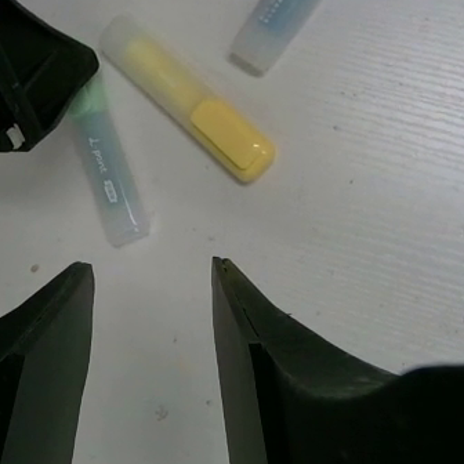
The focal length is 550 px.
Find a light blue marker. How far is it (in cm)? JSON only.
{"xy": [123, 217], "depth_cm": 30.5}
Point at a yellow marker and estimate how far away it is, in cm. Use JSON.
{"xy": [243, 149], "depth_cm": 27.1}
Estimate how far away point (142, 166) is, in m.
0.30
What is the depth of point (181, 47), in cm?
30.0
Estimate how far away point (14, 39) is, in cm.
24.6
